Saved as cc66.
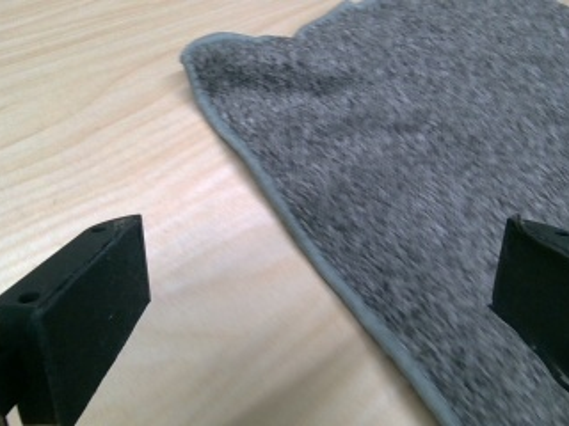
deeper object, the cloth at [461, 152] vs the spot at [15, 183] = cloth at [461, 152]
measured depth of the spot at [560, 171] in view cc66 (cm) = 18.8
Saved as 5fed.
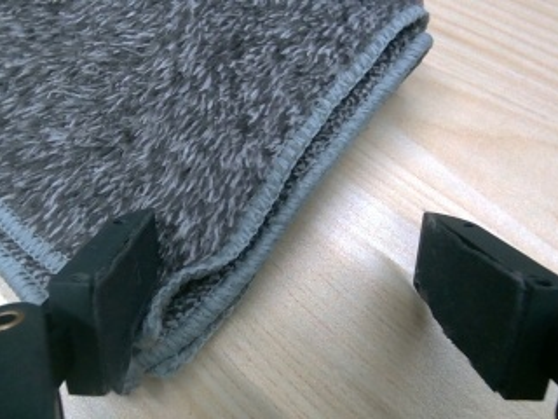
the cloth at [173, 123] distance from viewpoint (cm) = 11.5
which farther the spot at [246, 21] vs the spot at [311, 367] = spot at [246, 21]
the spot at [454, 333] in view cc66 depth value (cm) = 14.4
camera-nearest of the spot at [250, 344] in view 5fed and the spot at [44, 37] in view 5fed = spot at [250, 344] in view 5fed
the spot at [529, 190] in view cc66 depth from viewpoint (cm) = 18.0
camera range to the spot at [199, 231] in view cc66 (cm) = 15.3
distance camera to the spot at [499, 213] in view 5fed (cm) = 12.2
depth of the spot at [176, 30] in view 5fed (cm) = 12.7
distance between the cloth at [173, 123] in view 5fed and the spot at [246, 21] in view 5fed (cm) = 4.4
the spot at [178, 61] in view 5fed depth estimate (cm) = 12.3
